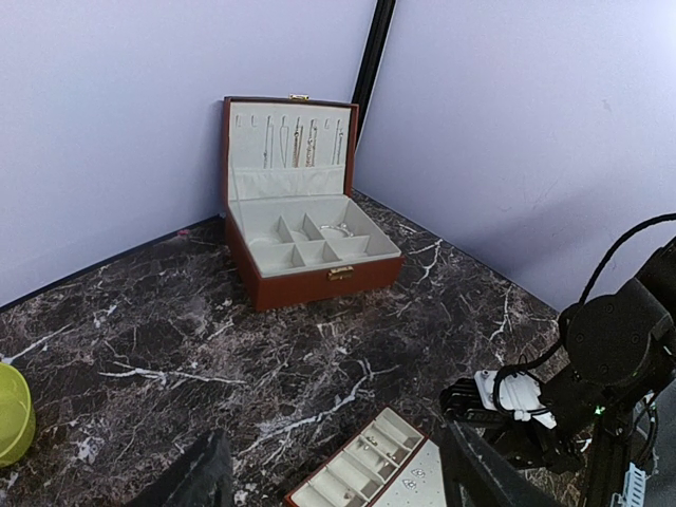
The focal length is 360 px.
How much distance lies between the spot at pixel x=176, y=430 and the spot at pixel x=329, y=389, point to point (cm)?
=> 17.6 cm.
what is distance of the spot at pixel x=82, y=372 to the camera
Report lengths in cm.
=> 32.8 cm.
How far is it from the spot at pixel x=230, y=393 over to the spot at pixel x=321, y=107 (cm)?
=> 45.8 cm.
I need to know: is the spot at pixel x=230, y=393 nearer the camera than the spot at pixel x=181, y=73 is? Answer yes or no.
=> Yes.
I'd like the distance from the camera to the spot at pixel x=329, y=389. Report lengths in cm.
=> 39.9 cm.
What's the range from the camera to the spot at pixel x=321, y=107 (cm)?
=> 57.3 cm.
